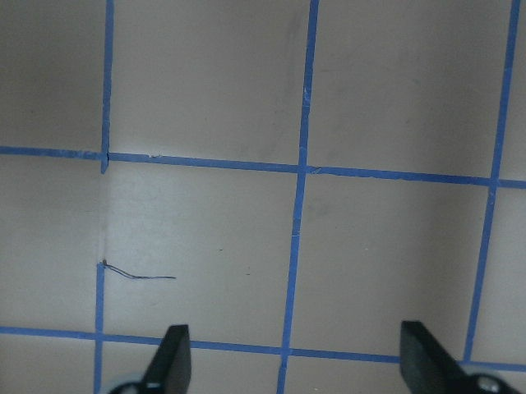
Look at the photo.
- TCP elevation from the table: 32.2 cm
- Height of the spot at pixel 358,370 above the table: 0.0 cm
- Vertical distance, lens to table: 47.4 cm
